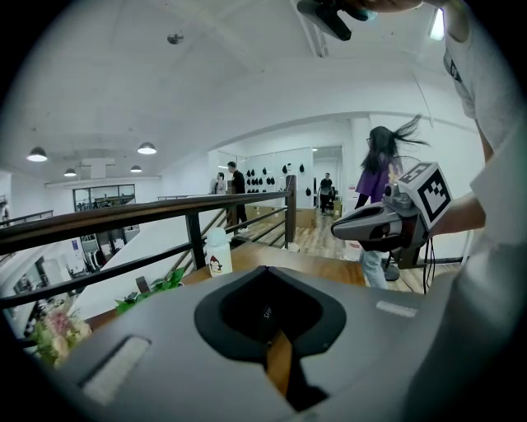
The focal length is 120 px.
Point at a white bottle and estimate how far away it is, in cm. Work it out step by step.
Location: (218, 251)
Edges: (205, 253), (230, 250)
Size in the image = √((230 - 205)² + (253 - 250)²) = 25 px
Real size ≈ 8.5 cm
Distance = focal length × real size / size in the image = 120 × 8.5 / 25 = 40.8 cm
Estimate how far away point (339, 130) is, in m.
2.781
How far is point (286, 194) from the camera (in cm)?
166.5
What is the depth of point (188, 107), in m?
2.240
